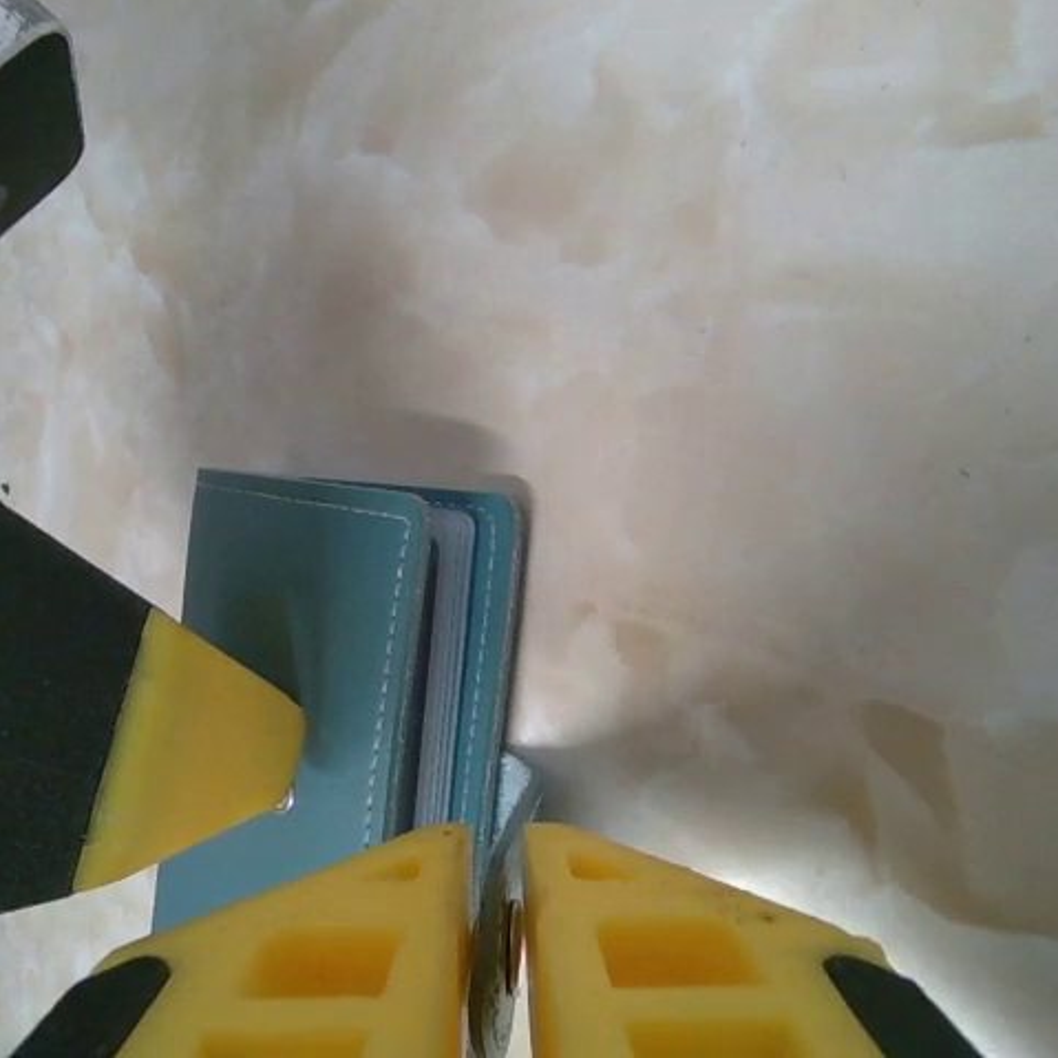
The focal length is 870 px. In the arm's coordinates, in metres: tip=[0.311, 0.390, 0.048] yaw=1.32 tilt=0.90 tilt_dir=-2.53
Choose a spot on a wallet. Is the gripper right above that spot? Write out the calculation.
Wallet: at (363, 595)
Spot straight below the gripper: (675, 810)
Offset right in the picture ≈ -0.042 m
Offset up in the picture ≈ 0.030 m
Picture right, in the arm's axes = (cos(yaw), sin(yaw)) = (cos(1.32), sin(1.32)) = (0.248, 0.969)
Picture up, in the arm's axes = (-sin(yaw), cos(yaw)) = (-0.969, 0.248)
Move = offset right × picture right + offset up × picture up = -0.042 × (0.248, 0.969) + 0.030 × (-0.969, 0.248) = (-0.039, -0.033) m
New position = tip + move = (0.311, 0.390) + (-0.039, -0.033) = (0.272, 0.357) m
Distance to move = √((-0.039)² + (-0.033)²) = 0.051 m
Lined up (within 0.02 m)? 0.051 ≥ 0.02, so no
